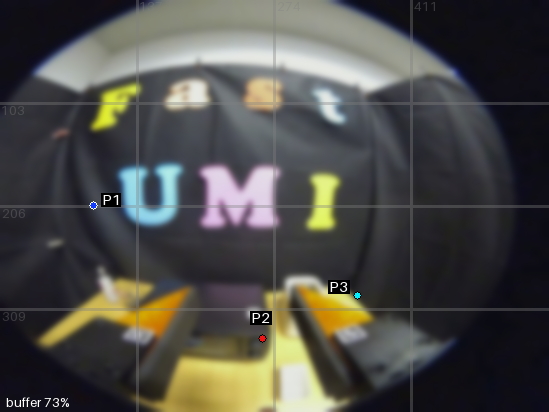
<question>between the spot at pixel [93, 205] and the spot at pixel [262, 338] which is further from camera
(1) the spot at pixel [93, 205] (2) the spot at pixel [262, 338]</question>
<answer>1</answer>
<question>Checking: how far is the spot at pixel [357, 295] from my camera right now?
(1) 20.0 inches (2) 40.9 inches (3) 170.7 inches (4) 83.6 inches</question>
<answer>2</answer>
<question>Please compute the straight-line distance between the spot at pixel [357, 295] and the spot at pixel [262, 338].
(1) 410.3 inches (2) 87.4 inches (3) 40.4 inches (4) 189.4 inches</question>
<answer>3</answer>
